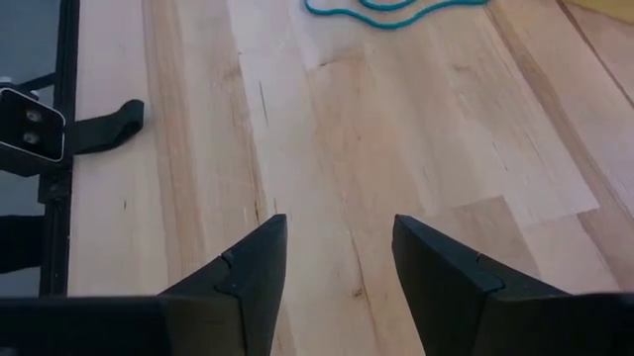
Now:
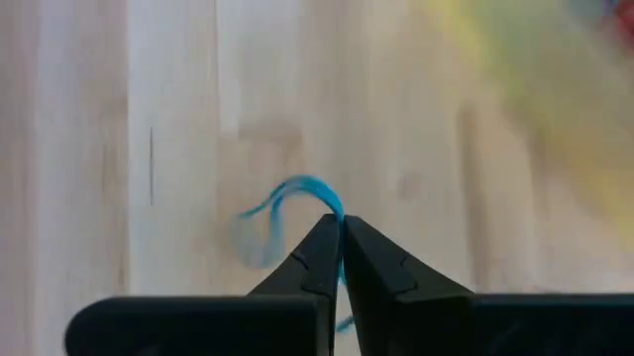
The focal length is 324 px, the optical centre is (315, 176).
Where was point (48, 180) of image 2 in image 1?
[198, 127]
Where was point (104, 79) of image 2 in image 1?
[224, 60]
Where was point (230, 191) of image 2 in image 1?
[321, 103]
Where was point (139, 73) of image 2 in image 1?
[245, 51]
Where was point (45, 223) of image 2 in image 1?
[199, 154]
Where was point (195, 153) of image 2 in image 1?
[291, 86]
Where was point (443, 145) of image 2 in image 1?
[478, 32]
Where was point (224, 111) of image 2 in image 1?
[305, 56]
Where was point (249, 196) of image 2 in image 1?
[335, 103]
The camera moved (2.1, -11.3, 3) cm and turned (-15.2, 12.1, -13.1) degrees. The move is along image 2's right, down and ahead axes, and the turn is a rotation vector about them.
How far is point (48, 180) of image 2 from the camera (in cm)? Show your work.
In image 1: (198, 127)
Lens distortion: small
Corrected for the turn = (198, 127) rotated by (15.2, -12.1, 13.1) degrees = (125, -19)
Shift in y = -19 − 180 = -199 px
Pixels from centre = -19 − 176 = -195 px
Depth = (focal length × move down − pixels from centre × move ahead) ÷ shift = (324 × (-11.3) − (-195) × 3) ÷ (-199) = (-3661.2 − (-585)) ÷ (-199) = -3076.2 ÷ (-199) = 15.5 cm
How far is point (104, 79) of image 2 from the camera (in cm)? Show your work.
In image 1: (224, 60)
Lens distortion: small
Corrected for the turn = (224, 60) rotated by (15.2, -12.1, 13.1) degrees = (171, -99)
Shift in y = -99 − 79 = -178 px
Pixels from centre = -99 − 176 = -275 px
Depth = (focal length × move down − pixels from centre × move ahead) ÷ shift = (324 × (-11.3) − (-275) × 3) ÷ (-178) = (-3661.2 − (-825)) ÷ (-178) = -2836.2 ÷ (-178) = 15.9 cm
